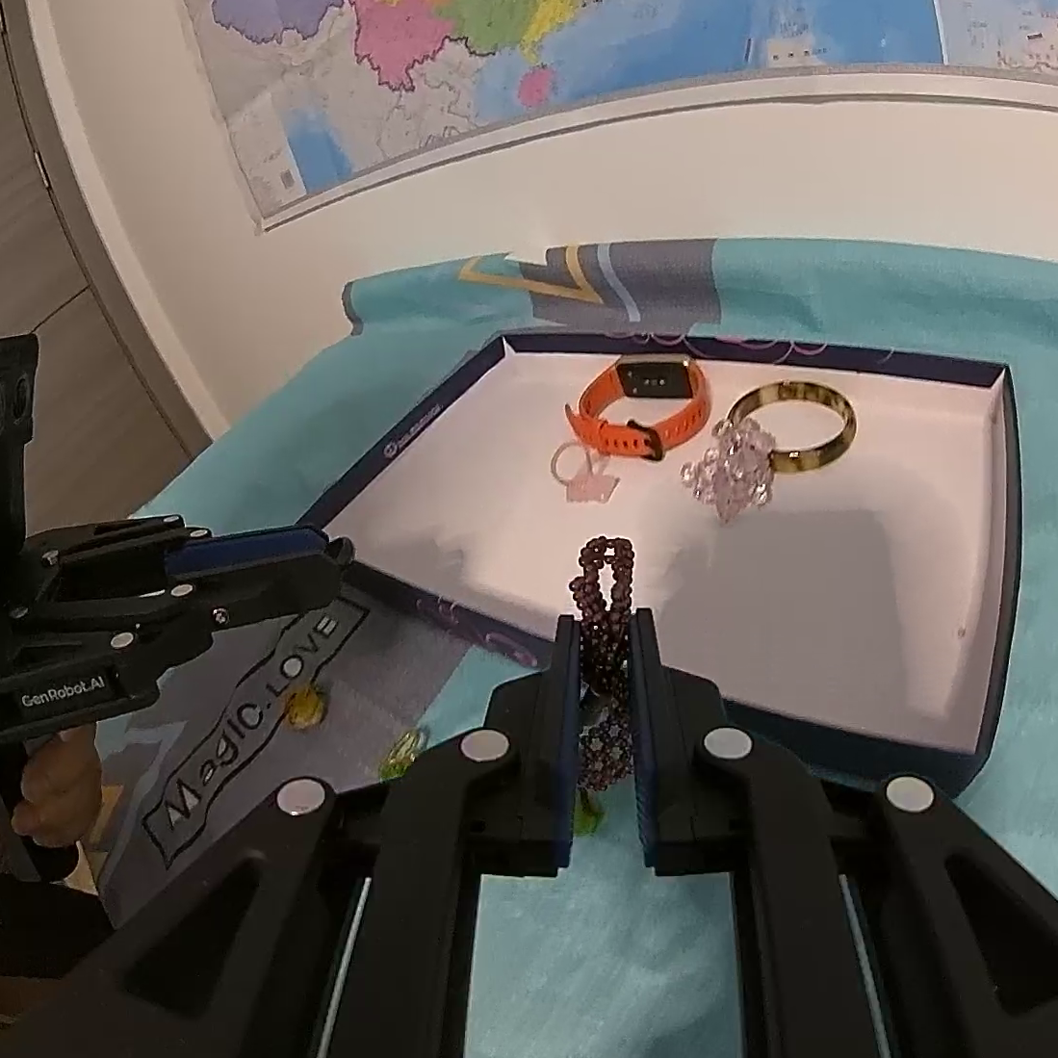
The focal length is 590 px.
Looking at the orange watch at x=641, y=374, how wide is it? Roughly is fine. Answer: 7 cm
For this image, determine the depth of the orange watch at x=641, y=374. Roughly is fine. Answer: 31 cm
